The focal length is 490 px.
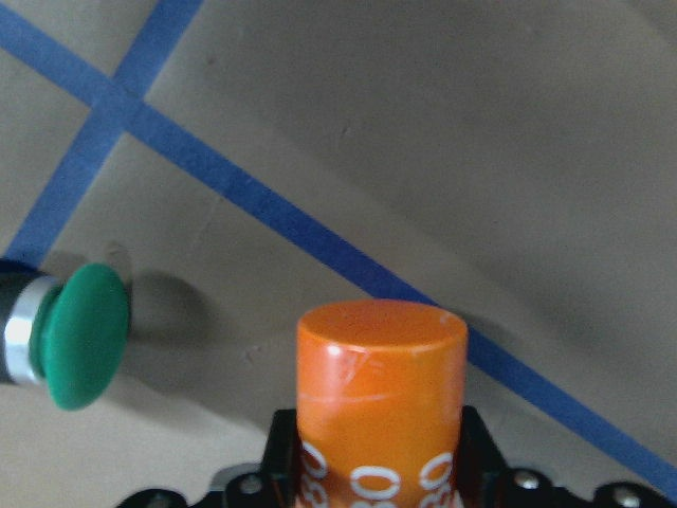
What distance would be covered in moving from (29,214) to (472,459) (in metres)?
0.143

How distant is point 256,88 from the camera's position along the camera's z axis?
14.3 centimetres

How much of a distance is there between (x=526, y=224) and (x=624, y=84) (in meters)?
0.054

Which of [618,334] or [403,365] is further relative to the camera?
[618,334]

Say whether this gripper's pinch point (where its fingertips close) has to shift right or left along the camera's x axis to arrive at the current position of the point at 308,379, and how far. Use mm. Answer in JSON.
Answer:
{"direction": "left", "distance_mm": 21}

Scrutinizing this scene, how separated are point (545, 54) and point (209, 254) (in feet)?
0.395

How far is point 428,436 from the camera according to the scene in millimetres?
125

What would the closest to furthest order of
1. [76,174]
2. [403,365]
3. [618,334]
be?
[403,365] → [76,174] → [618,334]

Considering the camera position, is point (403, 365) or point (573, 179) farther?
point (573, 179)

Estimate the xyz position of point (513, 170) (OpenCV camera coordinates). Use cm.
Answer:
(5.4, -2.6, 15.6)

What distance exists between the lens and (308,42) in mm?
143

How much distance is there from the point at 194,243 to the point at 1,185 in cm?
5.6

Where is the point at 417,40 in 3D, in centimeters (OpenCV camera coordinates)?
(2.2, -6.3, 14.6)

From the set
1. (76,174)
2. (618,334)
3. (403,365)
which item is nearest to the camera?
(403,365)

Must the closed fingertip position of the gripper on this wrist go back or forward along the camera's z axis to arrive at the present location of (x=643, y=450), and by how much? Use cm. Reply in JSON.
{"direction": "forward", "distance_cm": 1.9}

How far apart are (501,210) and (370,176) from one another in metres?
0.044

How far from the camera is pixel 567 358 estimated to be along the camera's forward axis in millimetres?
170

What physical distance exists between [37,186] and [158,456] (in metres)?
0.092

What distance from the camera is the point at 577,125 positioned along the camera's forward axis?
0.156 metres

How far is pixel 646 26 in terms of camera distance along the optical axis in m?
0.153

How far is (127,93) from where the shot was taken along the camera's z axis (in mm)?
139

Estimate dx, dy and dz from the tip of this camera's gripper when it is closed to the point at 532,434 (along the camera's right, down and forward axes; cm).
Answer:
(5.5, 0.6, 1.3)

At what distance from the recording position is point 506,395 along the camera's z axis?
6.67 inches

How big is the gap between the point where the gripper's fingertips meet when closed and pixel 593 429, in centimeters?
8.0

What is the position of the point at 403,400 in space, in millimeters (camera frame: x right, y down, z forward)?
(15, 36, 121)

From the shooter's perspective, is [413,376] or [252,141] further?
[252,141]

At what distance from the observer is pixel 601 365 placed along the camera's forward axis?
0.564 ft
